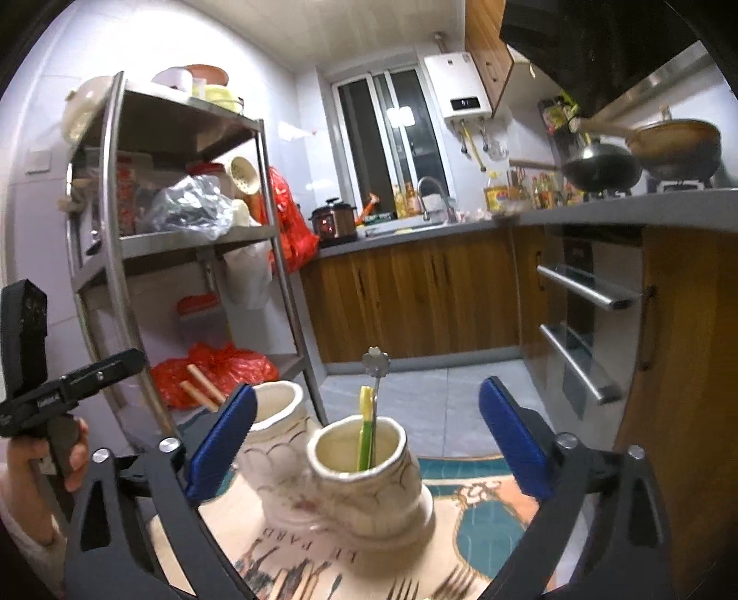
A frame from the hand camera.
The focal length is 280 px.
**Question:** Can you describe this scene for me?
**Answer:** This is a kitchen with wooden cabinets, a grey countertop and a metal shelf rack on the left holding bags and containers. In front, a pale double holder with utensils in it stands on a patterned mat, between two gripper fingers with blue pads. A dark window and a white wall-mounted unit are at the back.

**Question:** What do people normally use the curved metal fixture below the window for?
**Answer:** It is a faucet, used to run water for washing hands, dishes or food.

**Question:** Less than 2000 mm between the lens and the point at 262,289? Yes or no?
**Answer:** yes

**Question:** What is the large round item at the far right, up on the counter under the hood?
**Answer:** A wok with a wooden handle

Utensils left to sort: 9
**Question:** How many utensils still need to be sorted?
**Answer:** 9 utensils

